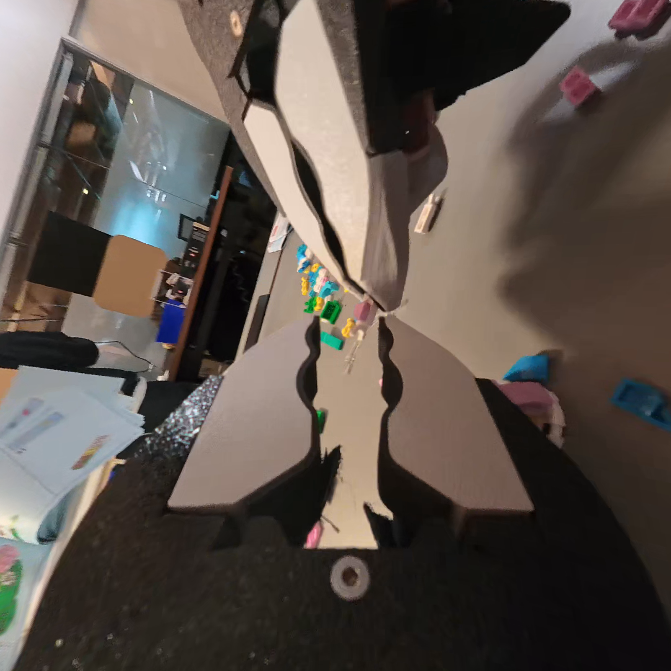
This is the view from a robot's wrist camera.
Prompt: Depth estimate for point (160,298), please.
A. 1704 mm
B. 943 mm
C. 3080 mm
Response: A

Prompt: Distance of point (611,507) from the lens?
A. 167 mm
B. 84 mm
Response: B

Prompt: I want to know how far point (278,389) is from the camera.
A. 48 mm
B. 90 mm
Response: B

Prompt: Looking at this photo, would you say point (69,4) is nearer to the camera than point (447,15)?
A. No
B. Yes
Response: A

